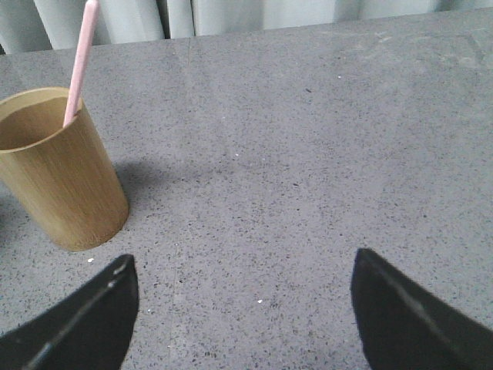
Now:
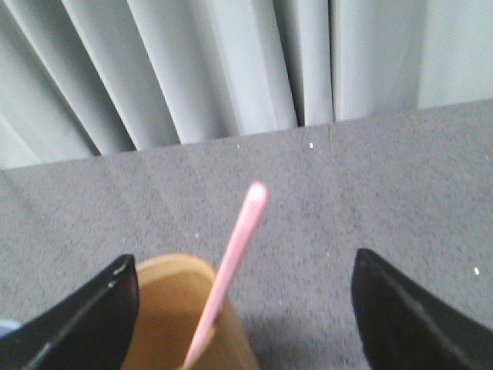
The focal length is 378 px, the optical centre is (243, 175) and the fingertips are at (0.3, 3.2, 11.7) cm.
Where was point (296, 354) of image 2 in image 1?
[148, 179]
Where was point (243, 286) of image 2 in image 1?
[110, 146]
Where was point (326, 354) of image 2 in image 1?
[169, 178]
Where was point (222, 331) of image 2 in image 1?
[81, 120]
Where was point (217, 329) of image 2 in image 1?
[77, 117]
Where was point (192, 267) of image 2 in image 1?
[60, 95]
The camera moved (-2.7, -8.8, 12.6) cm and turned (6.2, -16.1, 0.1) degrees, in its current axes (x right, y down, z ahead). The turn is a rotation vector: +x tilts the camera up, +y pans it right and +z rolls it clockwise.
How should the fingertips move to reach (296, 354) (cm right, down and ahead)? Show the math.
Same point in image 1: (148, 179)
Lens distortion: small
Corrected for the turn = (148, 179) rotated by (-6.2, 16.1, -0.1) degrees = (256, 220)
Parallax in y = 220 - 354 = -134 px
Pixels from centre = 220 - 175 = 45 px
Depth = (focal length * move down - pixels from centre * move ahead) / parallax = (378 * (-8.8) - 45 * 12.6) / (-134) = (-3326.4 - 567) / (-134) = -3893.4 / (-134) = 29.1 cm
Right of the camera ≈ 4.0 cm
Down from the camera ≈ 13.6 cm
Offset = (right, down, depth) - fingertips = (4.0, 13.6, 29.1) - (0.3, 3.2, 11.7) = (3.7, 10.4, 17.4) cm
Is that point where the fingertips would close? no
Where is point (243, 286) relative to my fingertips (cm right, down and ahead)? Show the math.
Same point in image 1: (110, 146)
Lens distortion: small
Corrected for the turn = (110, 146) rotated by (-6.2, 16.1, -0.1) degrees = (222, 188)
Parallax in y = 188 - 286 = -98 px
Pixels from centre = 188 - 175 = 13 px
Depth = (focal length * move down - pixels from centre * move ahead) / parallax = (378 * (-8.8) - 13 * 12.6) / (-98) = (-3326.4 - 163.8) / (-98) = -3490.2 / (-98) = 35.6 cm
Right of the camera ≈ -0.1 cm
Down from the camera ≈ 10.3 cm
Offset = (right, down, depth) - fingertips = (-0.1, 10.3, 35.6) - (0.3, 3.2, 11.7) = (-0.4, 7.1, 23.9) cm
Is that point where the fingertips would close? no
